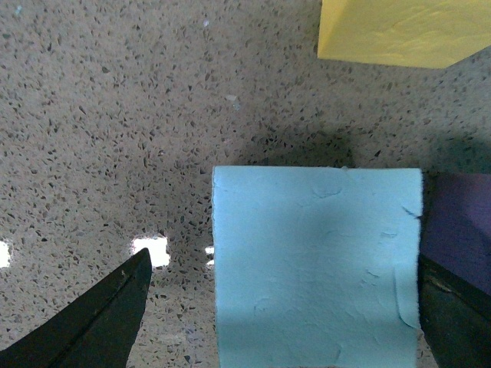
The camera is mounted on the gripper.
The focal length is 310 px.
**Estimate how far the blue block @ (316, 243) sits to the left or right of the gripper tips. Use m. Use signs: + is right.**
0.011

